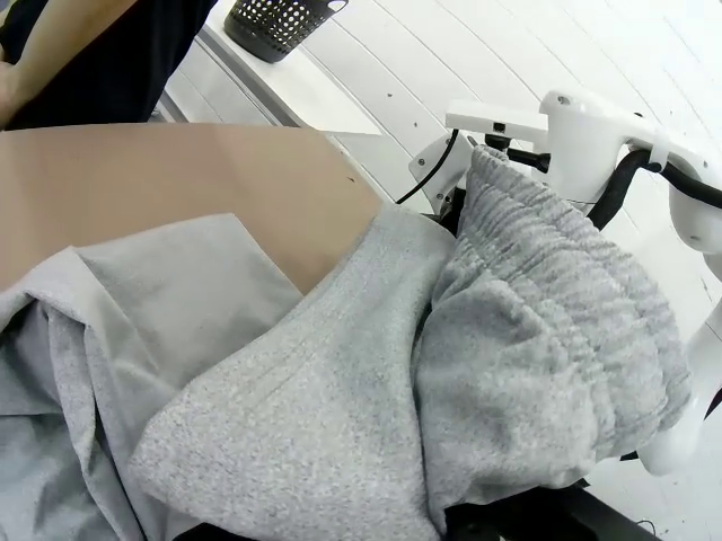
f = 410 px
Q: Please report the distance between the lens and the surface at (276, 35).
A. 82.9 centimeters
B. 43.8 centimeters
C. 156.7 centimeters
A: A
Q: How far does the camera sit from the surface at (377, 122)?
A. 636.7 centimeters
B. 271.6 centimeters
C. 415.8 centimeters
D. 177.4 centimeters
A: D
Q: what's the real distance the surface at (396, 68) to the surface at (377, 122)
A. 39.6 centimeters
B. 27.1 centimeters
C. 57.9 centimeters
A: B
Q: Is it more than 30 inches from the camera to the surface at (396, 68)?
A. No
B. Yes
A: B
